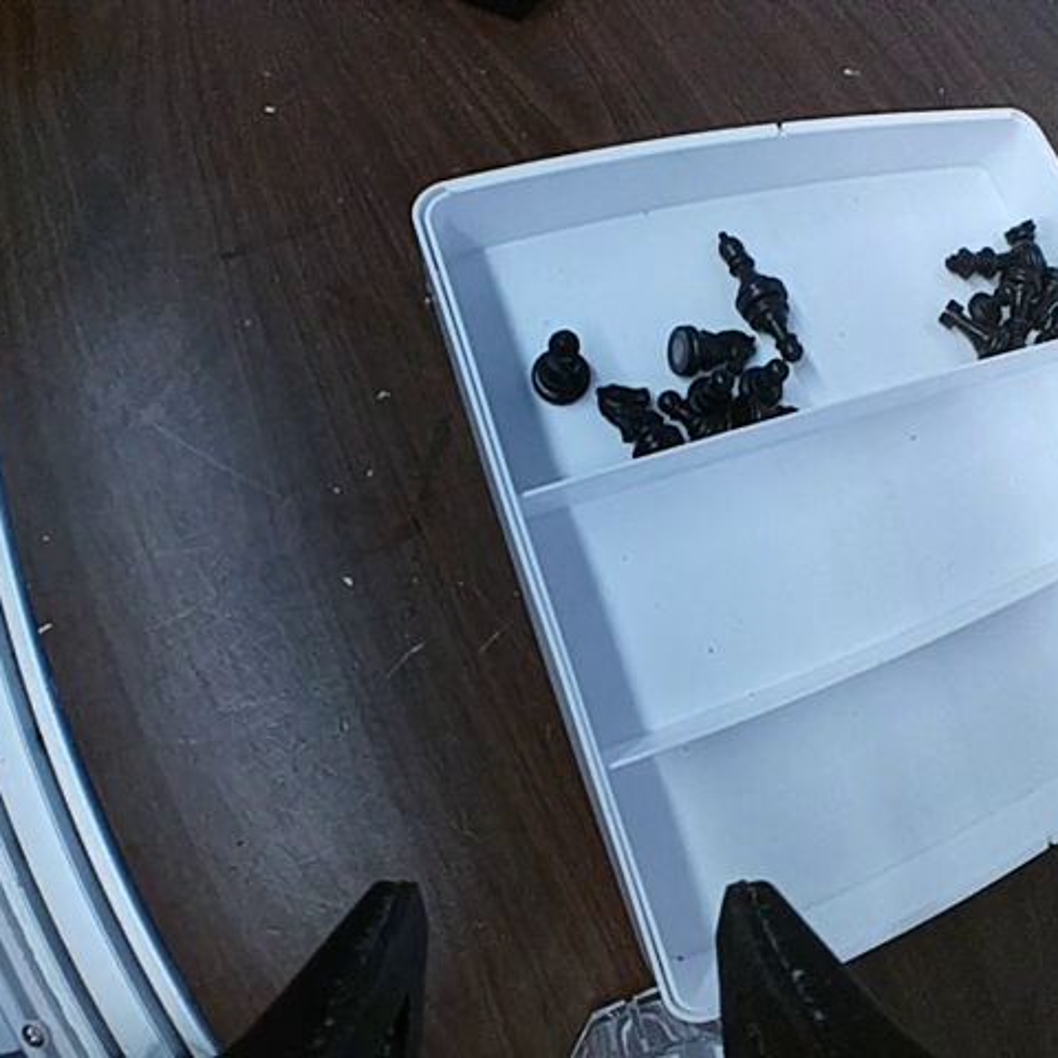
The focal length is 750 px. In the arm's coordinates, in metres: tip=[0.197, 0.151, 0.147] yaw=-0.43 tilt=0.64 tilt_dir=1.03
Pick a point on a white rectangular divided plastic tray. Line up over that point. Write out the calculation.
White rectangular divided plastic tray: at (873, 638)
Going straight down, the gripper lands at: (535, 793)
Offset right in the image ≈ 0.116 m
Offset up in the image ≈ 0.047 m
Image right, in the arm's axes = (cos(yaw), sin(yaw)) = (cos(-0.43), sin(-0.43)) = (0.909, -0.417)
Image up, in the arm's axes = (-sin(yaw), cos(yaw)) = (0.417, 0.909)
Move = offset right × image right + offset up × image up = 0.116 × (0.909, -0.417) + 0.047 × (0.417, 0.909) = (0.125, -0.006) m
Target = tip + move = (0.197, 0.151) + (0.125, -0.006) = (0.322, 0.145) m
Length of the move = √(0.125² + (-0.006)²) = 0.125 m
Already lined up (within 0.02 m)? 0.125 ≥ 0.02, so no
